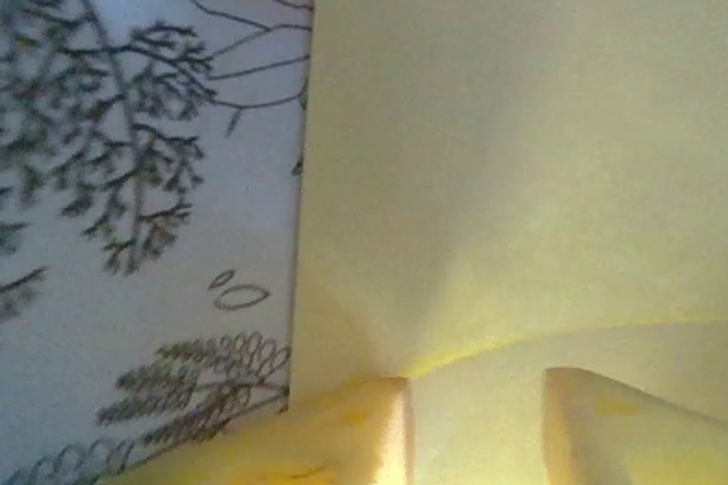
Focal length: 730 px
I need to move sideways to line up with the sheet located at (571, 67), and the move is 1.4cm right.
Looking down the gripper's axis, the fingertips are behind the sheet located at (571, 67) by 3.3cm.
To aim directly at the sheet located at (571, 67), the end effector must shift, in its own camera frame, up.
